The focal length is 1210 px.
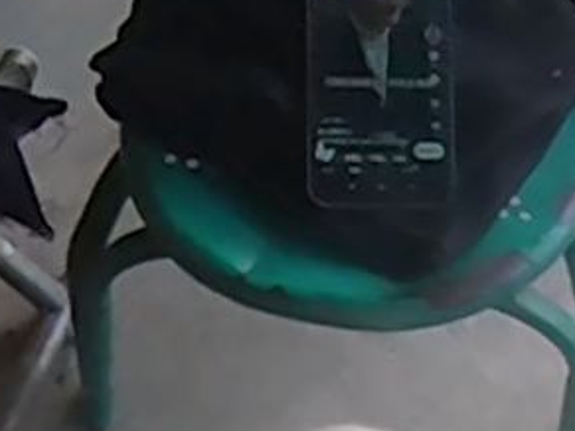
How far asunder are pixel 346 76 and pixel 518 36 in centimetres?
12.5

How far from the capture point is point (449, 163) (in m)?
0.631

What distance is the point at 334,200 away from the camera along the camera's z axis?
61.8 centimetres

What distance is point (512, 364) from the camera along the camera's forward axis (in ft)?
2.813

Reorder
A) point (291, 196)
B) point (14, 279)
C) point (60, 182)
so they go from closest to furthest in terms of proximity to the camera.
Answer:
point (291, 196) < point (14, 279) < point (60, 182)

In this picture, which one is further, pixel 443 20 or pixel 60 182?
pixel 60 182

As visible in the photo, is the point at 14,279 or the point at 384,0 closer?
the point at 384,0

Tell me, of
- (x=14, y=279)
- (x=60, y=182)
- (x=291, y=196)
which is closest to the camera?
(x=291, y=196)

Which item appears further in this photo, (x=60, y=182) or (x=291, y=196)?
(x=60, y=182)

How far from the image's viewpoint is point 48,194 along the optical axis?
3.112 feet

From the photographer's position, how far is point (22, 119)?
0.678 metres

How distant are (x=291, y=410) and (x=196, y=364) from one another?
0.073m

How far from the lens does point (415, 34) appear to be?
63.4cm

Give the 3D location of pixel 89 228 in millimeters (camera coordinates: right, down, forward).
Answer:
(-115, 7, 722)

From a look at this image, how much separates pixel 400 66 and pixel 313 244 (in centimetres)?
10.5

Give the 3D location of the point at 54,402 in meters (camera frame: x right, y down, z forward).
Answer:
(-0.156, 0.125, 0.834)

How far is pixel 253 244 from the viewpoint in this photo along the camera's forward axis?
620mm

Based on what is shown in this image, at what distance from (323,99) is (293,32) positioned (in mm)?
38

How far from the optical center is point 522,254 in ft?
2.019

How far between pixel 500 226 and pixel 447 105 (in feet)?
0.230

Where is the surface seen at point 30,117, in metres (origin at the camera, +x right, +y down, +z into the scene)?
(-0.142, -0.054, 0.681)

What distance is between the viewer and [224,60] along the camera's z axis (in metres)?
0.627

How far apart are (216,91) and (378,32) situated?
0.295 ft
